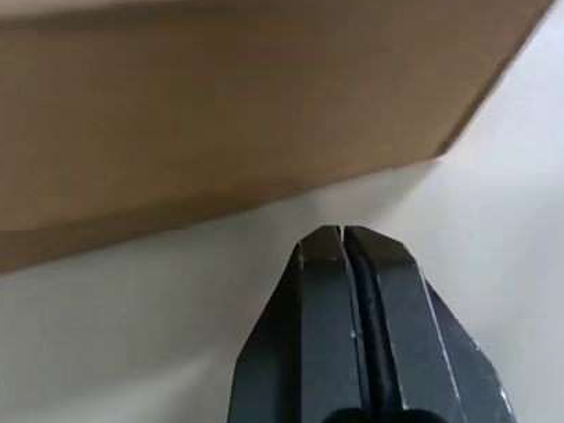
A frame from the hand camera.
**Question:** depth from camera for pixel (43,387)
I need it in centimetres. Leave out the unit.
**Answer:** 9.0

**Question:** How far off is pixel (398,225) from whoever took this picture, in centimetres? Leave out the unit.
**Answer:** 11.1

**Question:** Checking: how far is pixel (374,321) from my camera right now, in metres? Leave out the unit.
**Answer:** 0.067

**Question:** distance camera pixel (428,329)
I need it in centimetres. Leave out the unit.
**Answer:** 6.5

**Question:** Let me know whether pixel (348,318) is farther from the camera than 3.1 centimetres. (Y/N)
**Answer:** Y

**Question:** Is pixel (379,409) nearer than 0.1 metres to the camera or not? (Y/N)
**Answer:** Y

